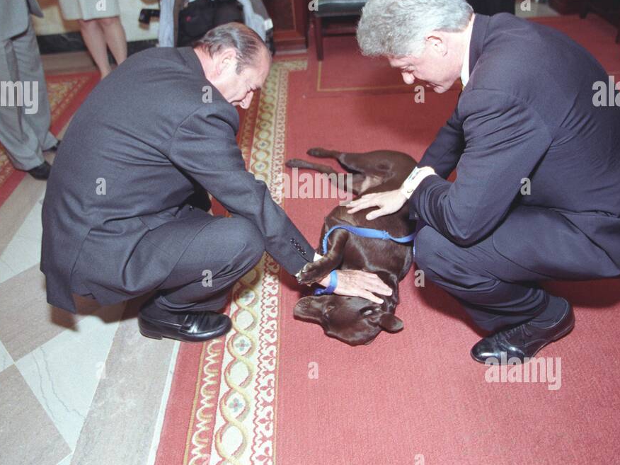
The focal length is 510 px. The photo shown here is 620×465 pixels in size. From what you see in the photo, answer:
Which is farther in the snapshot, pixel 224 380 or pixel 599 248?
pixel 224 380

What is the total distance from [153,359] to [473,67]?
5.04ft

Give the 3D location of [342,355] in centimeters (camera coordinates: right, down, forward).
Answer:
(12, 46, 191)

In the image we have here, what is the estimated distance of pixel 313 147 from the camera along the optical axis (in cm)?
306

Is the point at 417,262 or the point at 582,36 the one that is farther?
the point at 582,36

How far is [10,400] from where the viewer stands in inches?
73.8

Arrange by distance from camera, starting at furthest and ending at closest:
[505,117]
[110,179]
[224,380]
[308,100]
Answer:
[308,100]
[224,380]
[110,179]
[505,117]

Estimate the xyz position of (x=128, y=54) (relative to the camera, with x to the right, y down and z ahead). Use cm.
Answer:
(-166, -163, 464)

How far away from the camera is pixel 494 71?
1300 millimetres

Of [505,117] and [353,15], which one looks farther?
[353,15]

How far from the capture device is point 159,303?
195 cm

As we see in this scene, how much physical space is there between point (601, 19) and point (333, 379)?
4.48 metres

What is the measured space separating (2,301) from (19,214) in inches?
28.7

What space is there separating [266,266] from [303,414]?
2.57 feet

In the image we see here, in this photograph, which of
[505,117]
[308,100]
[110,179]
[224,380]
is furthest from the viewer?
[308,100]

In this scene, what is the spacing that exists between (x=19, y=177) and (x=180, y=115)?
223 cm

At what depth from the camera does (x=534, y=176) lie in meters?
1.49

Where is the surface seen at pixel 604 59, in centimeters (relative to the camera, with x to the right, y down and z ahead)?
(228, -134, 388)

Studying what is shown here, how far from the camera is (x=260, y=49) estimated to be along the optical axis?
1.58 meters

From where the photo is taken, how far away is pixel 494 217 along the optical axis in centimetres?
144

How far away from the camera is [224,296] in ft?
6.39

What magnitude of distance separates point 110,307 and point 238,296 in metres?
0.56

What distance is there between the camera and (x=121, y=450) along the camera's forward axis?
1.68m
